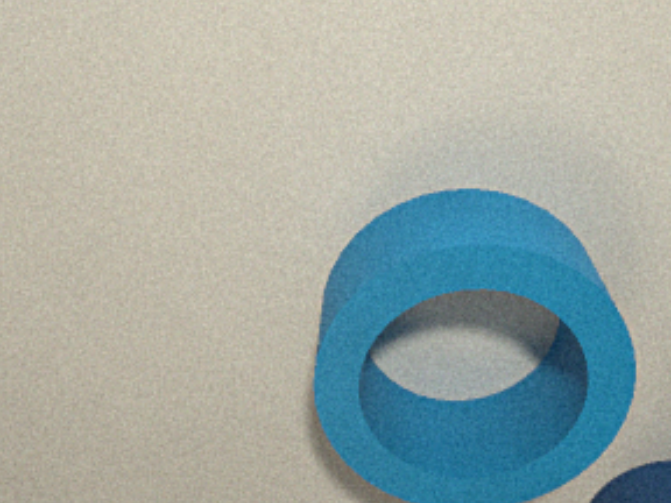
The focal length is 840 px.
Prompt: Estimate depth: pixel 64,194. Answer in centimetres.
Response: 30.5 centimetres.

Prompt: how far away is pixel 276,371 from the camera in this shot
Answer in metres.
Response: 0.334 metres.

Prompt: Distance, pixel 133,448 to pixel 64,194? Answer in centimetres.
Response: 11.7 centimetres.

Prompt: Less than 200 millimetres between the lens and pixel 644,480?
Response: No.

